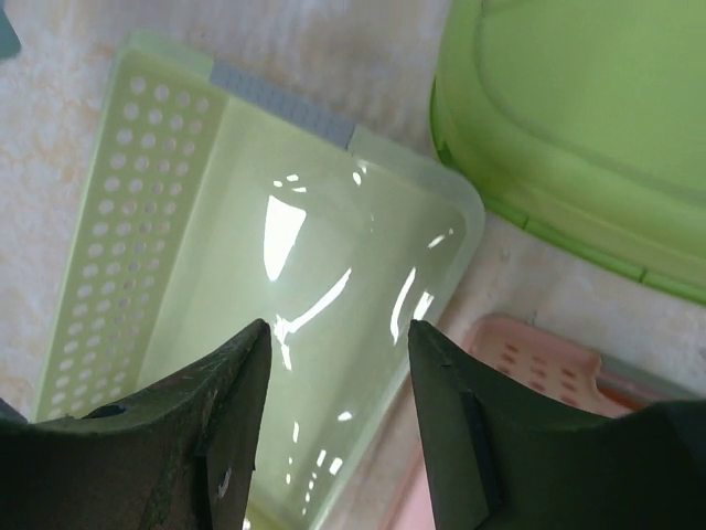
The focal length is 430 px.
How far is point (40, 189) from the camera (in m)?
0.388
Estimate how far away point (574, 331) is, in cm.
22.6
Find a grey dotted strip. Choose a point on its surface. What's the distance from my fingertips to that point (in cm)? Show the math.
Where the fingertips would meet: at (342, 327), depth ~ 14.9 cm
Grey dotted strip: at (248, 87), depth ~ 19.1 cm
Ahead = object depth - fingertip depth = 19.1 - 14.9 = 4.2 cm
Right of the fingertips ~ -4.3 cm
Down from the fingertips ~ -10.0 cm
Straight-line distance = sqrt(ahead**2 + right**2 + down**2) = sqrt(4.2**2 + (-4.3)**2 + (-10.0)**2) = 11.7 cm
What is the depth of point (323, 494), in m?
0.302
